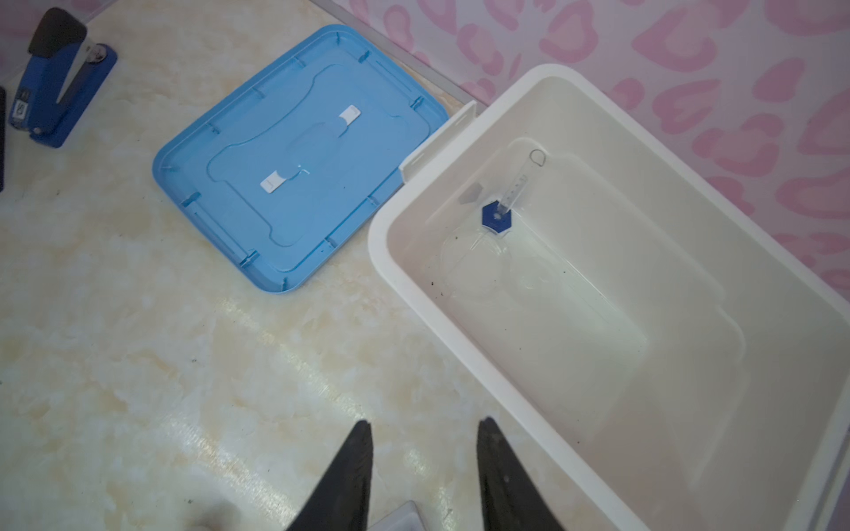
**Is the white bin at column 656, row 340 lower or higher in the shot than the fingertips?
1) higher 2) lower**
1

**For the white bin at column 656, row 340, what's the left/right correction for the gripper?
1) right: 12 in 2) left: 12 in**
1

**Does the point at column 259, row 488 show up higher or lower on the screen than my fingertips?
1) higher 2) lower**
2

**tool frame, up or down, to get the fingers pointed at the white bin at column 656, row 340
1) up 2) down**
2

